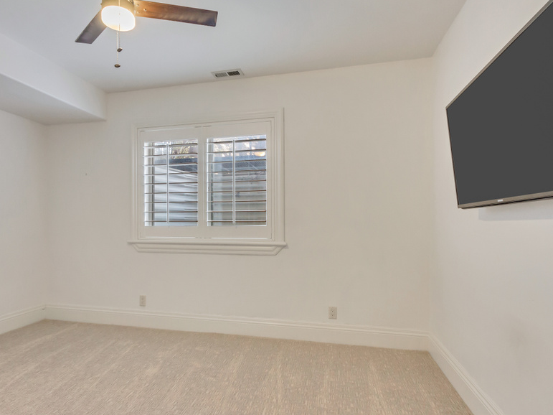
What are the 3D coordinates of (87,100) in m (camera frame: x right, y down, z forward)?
(-1.98, -1.12, 3.31)

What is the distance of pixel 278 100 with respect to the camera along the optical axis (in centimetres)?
330

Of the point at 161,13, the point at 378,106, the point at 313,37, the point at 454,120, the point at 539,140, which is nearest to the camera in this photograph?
the point at 539,140

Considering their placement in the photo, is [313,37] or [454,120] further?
[313,37]

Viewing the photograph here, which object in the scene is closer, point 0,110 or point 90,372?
point 90,372

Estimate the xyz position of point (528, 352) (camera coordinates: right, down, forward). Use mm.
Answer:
(1135, 660, 1574)

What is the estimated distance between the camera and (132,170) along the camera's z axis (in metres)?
3.53

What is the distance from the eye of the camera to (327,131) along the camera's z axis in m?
3.21

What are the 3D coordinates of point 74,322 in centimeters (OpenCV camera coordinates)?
(-232, 133, 353)

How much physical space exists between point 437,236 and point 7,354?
383cm

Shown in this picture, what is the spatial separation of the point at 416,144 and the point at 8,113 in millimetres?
4113

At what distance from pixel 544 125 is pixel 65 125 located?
4.25m

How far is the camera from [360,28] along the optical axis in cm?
258

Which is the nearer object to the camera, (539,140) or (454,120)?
(539,140)

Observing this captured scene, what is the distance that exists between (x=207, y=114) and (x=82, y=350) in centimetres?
257

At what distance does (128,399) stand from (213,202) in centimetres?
189

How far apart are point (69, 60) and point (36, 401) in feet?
9.02

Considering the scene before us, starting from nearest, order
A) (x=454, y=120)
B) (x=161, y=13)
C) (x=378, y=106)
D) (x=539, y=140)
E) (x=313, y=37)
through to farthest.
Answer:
(x=539, y=140), (x=161, y=13), (x=454, y=120), (x=313, y=37), (x=378, y=106)

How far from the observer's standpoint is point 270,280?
326cm

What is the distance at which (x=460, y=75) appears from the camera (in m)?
2.40

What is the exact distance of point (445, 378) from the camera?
251 centimetres

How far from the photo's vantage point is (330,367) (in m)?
2.63

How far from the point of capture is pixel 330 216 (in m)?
3.18
